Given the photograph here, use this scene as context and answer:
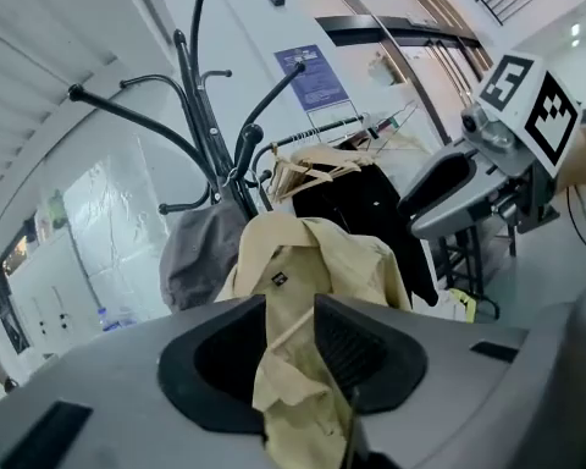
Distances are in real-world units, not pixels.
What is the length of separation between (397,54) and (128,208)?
237.0cm

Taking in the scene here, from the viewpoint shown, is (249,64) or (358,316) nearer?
(358,316)

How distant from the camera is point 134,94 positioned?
0.721m

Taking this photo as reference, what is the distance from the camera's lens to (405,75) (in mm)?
1235

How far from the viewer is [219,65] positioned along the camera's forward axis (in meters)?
0.765

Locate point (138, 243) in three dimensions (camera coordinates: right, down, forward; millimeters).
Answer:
(-463, 43, 460)

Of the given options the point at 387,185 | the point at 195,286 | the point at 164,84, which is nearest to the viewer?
the point at 195,286

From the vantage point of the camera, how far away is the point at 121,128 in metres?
0.747

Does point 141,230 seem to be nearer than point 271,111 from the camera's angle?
Yes

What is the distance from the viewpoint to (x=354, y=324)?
0.244 feet

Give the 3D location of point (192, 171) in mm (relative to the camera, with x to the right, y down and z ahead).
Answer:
(-472, -284, 757)

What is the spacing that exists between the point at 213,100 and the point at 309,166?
0.707 metres

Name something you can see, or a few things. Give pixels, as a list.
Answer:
- cloth (308,272)

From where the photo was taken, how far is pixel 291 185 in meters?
0.772

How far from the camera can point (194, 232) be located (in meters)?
0.218

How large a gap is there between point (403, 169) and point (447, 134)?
1.115 metres

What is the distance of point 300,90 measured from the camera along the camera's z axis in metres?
0.841

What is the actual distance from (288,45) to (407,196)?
1.272 metres
